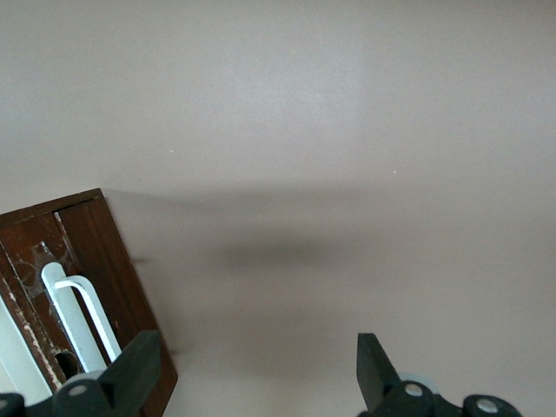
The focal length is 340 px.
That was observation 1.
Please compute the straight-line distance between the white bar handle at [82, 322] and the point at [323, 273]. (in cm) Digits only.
33.5

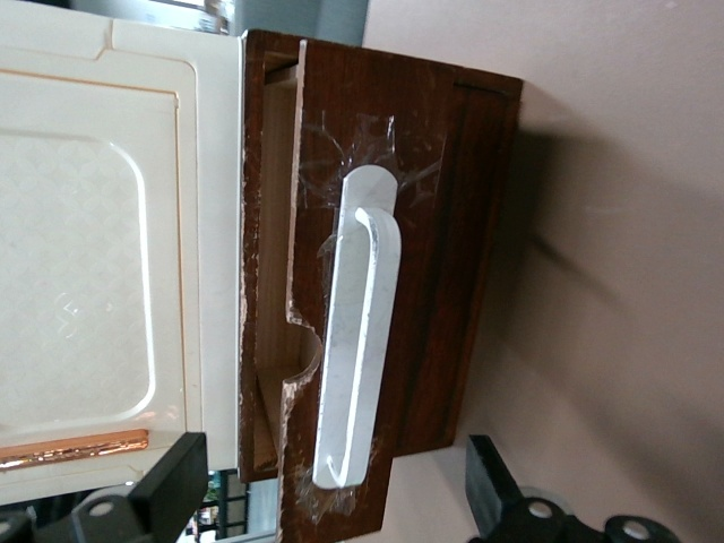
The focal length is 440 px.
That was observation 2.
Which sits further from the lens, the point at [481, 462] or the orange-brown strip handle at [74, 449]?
orange-brown strip handle at [74, 449]

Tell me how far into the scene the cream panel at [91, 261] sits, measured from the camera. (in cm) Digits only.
29.4

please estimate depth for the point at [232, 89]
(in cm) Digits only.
28.9

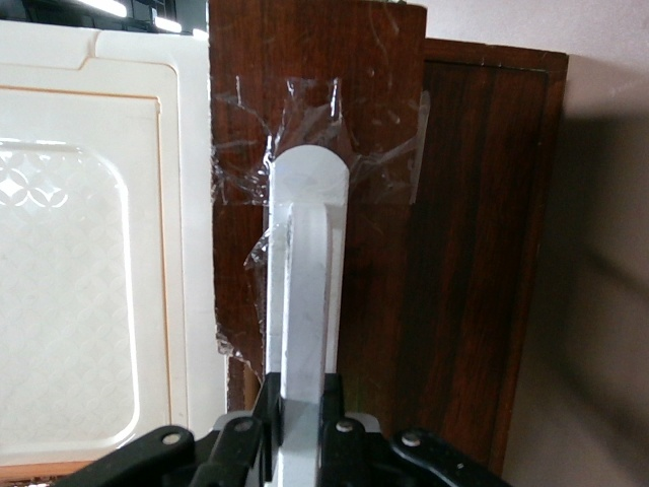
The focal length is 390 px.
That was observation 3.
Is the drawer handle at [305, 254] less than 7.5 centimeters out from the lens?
no

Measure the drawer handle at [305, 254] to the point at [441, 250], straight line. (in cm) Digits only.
15.8

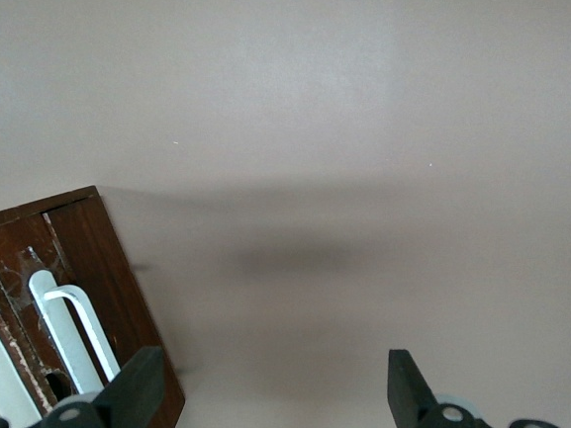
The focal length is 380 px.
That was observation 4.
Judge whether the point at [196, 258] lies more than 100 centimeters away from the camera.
no

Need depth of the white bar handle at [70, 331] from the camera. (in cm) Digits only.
39.3

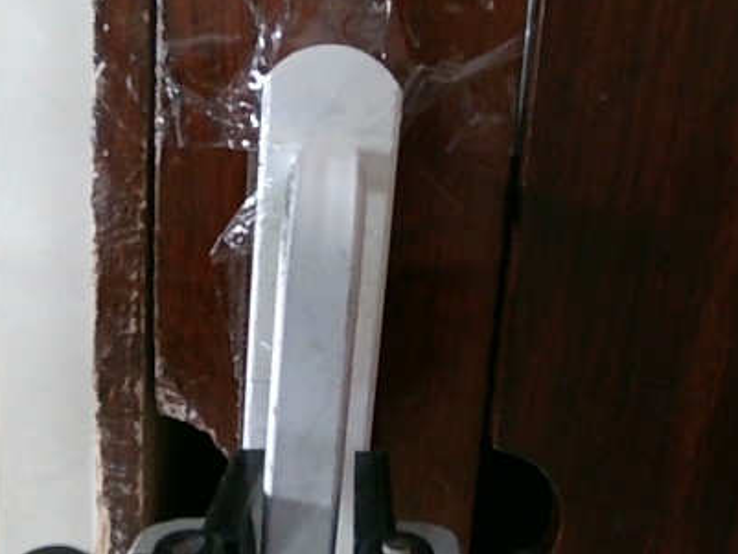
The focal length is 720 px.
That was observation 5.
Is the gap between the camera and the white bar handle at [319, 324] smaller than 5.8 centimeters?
no

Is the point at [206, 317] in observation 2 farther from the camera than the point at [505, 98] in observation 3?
yes

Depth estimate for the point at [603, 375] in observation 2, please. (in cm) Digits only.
27.6

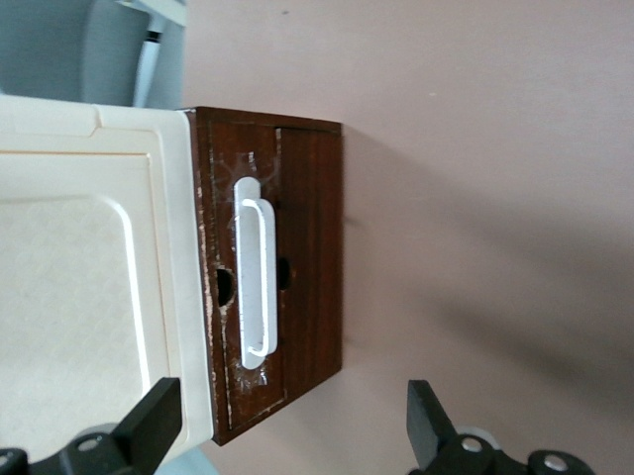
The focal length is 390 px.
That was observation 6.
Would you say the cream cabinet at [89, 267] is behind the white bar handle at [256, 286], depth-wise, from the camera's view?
no

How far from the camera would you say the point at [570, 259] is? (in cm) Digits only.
34.6

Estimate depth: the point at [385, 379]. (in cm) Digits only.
51.8

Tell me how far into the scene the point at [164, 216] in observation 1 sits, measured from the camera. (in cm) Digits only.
51.8

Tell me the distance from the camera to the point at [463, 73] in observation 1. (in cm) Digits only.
46.1

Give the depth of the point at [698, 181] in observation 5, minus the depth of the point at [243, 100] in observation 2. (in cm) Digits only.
-12.4

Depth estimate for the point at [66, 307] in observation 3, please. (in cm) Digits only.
25.6

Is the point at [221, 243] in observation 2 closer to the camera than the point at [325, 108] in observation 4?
yes

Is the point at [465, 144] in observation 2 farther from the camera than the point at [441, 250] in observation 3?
yes

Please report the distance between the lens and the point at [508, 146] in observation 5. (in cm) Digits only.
15.8

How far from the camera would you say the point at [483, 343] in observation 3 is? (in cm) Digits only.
28.0

